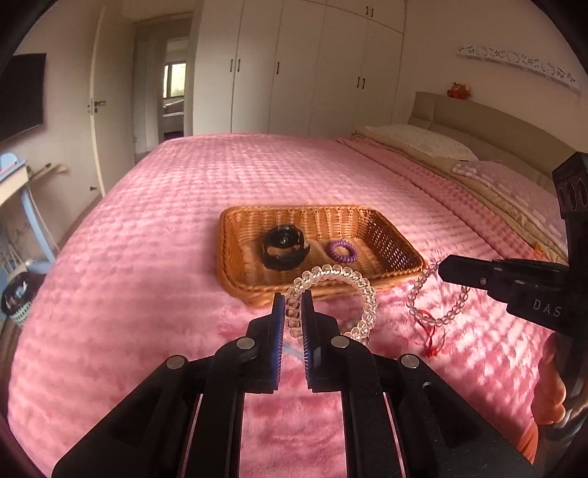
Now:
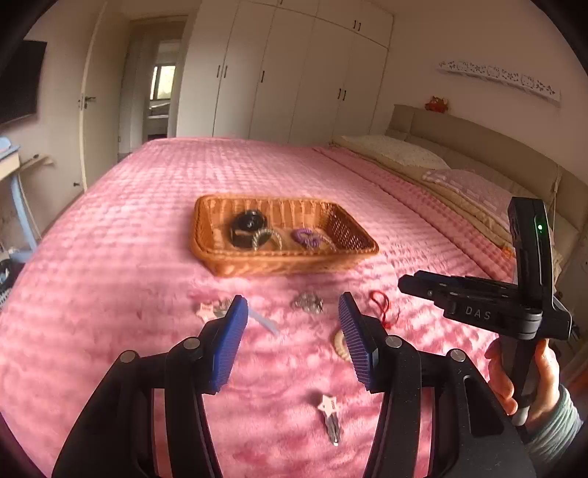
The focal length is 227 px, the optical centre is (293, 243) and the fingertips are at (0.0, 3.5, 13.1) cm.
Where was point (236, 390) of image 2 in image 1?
[280, 440]
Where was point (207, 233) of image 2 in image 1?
[236, 257]
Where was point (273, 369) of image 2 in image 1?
[320, 415]
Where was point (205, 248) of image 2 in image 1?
[237, 283]
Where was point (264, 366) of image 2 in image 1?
[310, 412]
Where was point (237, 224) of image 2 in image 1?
[269, 241]
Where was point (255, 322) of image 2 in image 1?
[297, 360]
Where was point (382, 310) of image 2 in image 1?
[428, 334]
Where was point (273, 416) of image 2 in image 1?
[320, 464]
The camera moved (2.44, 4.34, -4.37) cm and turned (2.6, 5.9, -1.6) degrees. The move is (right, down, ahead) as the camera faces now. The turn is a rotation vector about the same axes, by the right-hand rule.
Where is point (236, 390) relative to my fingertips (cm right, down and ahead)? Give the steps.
In image 1: (280, 440)
Lens distortion: too large to triangulate
Estimated depth ≈ 18.1 cm
Right of the camera ≈ -5.6 cm
Down from the camera ≈ 14.3 cm
Offset = (right, down, depth) − fingertips = (-5.6, 14.3, 18.1) − (0.0, 3.5, 13.1) = (-5.6, 10.8, 5.0) cm
Is that point where the fingertips would close? no
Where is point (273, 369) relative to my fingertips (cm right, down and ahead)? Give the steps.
In image 1: (320, 415)
Lens distortion: too large to triangulate
Estimated depth ≈ 21.1 cm
Right of the camera ≈ -2.1 cm
Down from the camera ≈ 13.3 cm
Offset = (right, down, depth) − fingertips = (-2.1, 13.3, 21.1) − (0.0, 3.5, 13.1) = (-2.1, 9.8, 8.0) cm
Is that point where the fingertips would close? no
